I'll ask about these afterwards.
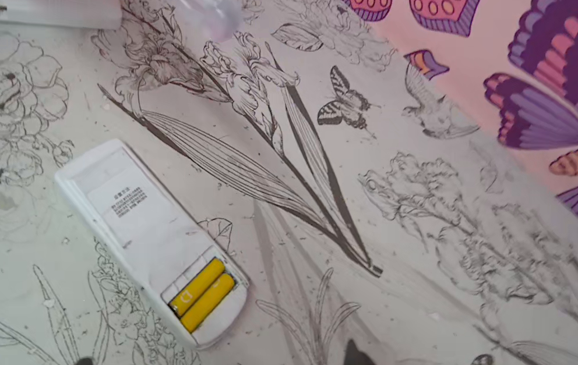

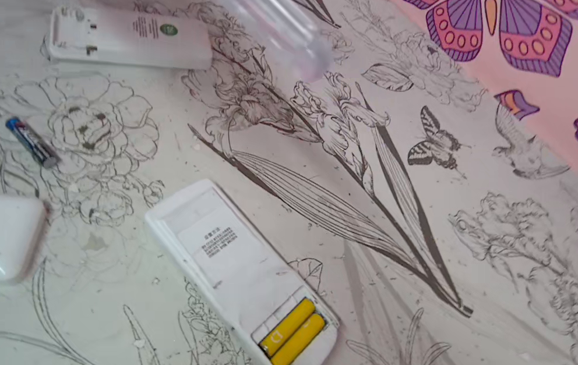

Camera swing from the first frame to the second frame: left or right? left
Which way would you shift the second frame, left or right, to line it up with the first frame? left
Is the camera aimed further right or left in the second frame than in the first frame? left
